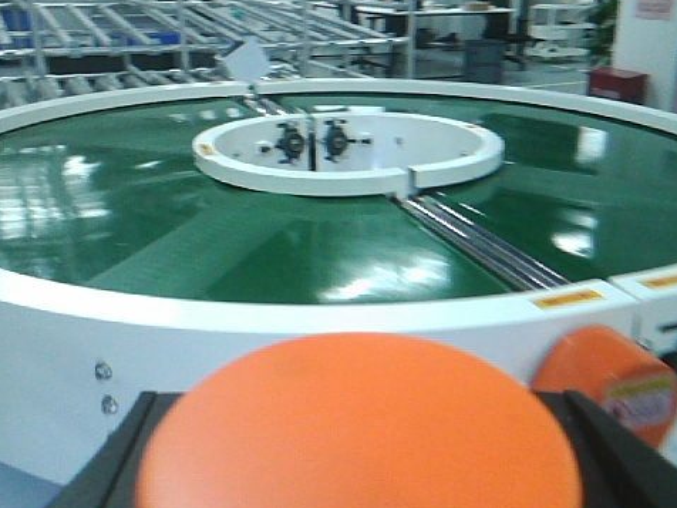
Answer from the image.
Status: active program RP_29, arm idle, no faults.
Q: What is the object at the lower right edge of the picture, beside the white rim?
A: It is an orange, roughly cylindrical object with a label on it.
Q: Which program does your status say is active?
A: Program RP_29.
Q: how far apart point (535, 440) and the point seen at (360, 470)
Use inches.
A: It's about 0.9 in.
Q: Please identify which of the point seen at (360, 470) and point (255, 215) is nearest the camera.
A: Should be the point seen at (360, 470).
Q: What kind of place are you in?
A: I am indoors, in what looks like a workshop or industrial space.
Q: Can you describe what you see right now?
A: I see a large round structure with a glossy green surface and white rims, blurry orange objects close to the camera, and metal racks in the background.
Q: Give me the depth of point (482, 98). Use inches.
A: Close to 82.0 in.
